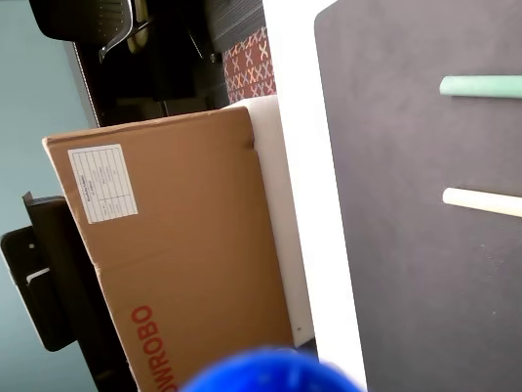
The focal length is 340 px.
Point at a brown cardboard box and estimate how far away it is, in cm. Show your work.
Location: (181, 264)
Opposite edges: (143, 122), (233, 353)
Apparent size = sqrt((233 - 143)^2 + (353 - 122)^2) = 248 px
Actual size ≈ 33.0 cm
Distance from the camera = focal length * actual size / apparent size = 340 * 33.0 / 248 = 45.2 cm
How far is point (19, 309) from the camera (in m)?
2.025
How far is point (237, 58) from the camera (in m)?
0.644
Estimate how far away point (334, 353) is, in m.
0.396
